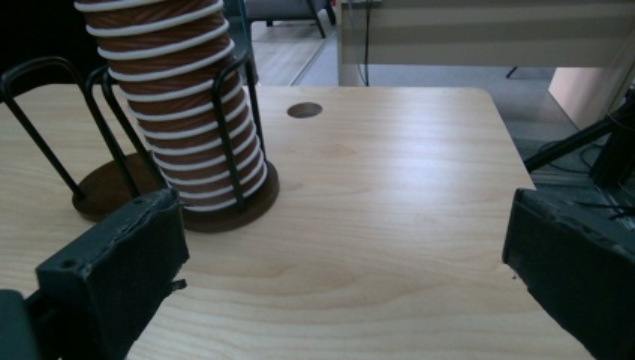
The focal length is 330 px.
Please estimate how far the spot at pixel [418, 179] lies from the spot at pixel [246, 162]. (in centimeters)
Approximately 16 cm.
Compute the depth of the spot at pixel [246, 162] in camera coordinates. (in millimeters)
Its depth is about 267 mm.
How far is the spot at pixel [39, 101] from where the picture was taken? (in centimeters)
56 cm, roughly.
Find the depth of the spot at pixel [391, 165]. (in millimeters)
Estimated at 336 mm.
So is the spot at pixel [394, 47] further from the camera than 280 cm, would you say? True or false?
False
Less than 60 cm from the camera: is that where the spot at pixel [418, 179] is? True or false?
True
